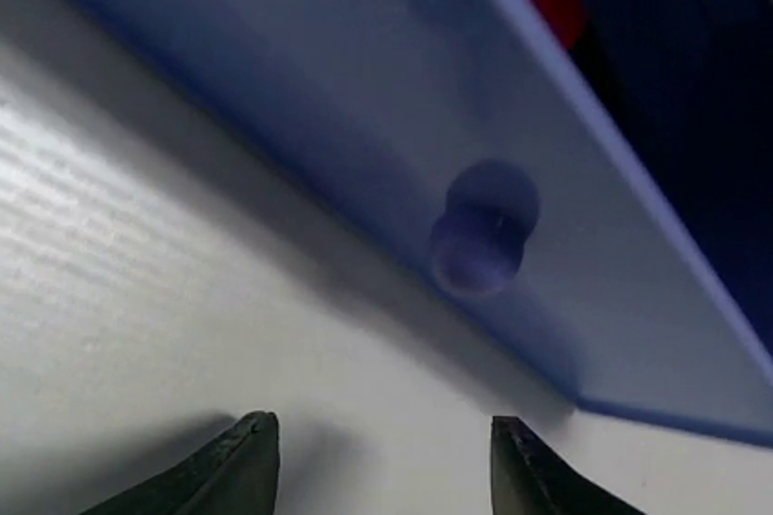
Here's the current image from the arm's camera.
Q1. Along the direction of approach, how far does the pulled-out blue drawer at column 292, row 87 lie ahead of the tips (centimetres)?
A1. About 3.7cm.

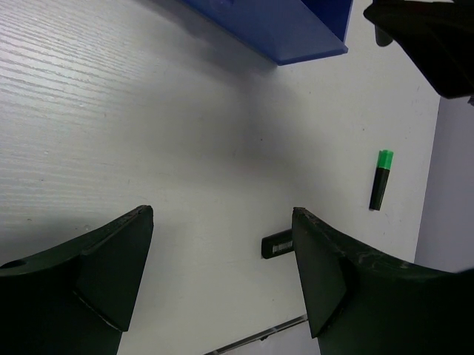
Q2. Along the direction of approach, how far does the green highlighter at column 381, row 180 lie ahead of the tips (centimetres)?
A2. About 23.5cm.

